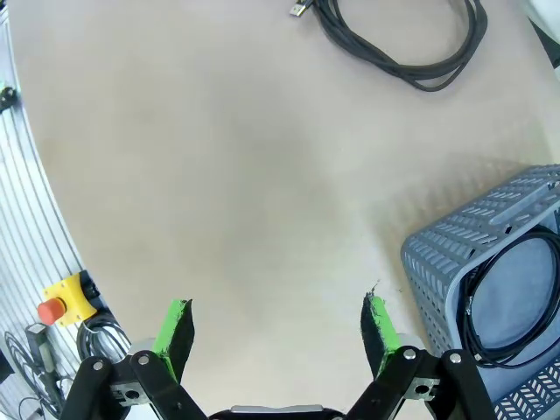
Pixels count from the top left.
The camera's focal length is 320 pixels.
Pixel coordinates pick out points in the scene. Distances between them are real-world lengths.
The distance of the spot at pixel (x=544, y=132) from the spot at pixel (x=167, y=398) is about 40.4 centimeters.
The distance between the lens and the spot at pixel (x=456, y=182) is 27.2 centimeters.
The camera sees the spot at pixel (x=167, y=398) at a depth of 8.5 centimeters.
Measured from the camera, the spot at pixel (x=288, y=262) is 29.3 centimeters away.
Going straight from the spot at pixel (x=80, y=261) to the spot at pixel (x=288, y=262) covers 38.7 centimeters.
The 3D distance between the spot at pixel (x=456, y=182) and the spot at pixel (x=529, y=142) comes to 11.1 centimeters.
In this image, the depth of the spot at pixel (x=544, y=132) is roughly 25.6 centimeters.
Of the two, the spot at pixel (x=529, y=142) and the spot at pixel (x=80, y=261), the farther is the spot at pixel (x=80, y=261).
